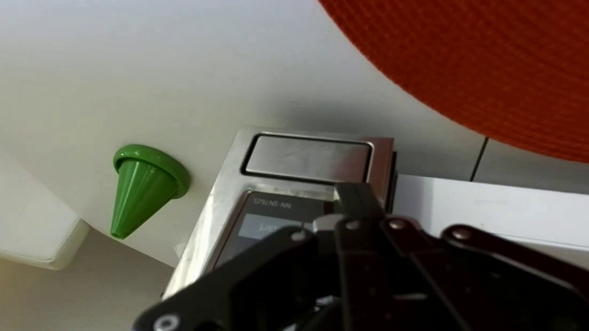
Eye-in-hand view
### At which pixel can you see the big silver button, and how far away, in cm?
(304, 157), 20.4 cm

### what depth is the round red mat at (500, 50) at
17.5 cm.

